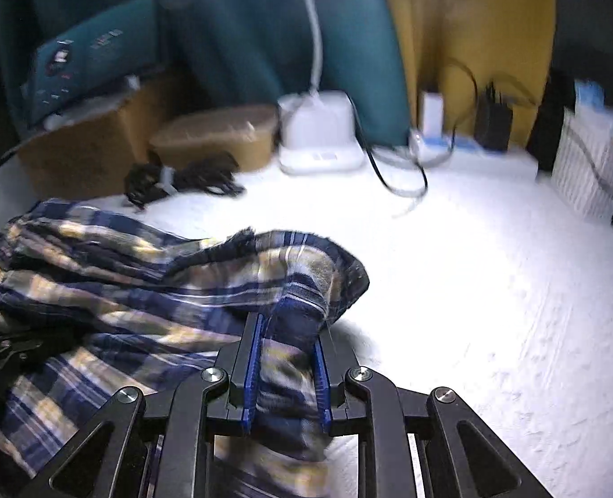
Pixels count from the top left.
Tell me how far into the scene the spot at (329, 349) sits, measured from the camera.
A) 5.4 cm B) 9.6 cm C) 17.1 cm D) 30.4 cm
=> B
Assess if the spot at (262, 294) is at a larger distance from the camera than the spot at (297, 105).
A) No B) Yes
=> A
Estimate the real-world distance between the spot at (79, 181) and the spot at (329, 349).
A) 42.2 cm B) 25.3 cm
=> A
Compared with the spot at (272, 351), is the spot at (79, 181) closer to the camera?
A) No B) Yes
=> A
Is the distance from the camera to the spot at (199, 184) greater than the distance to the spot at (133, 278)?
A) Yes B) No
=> A
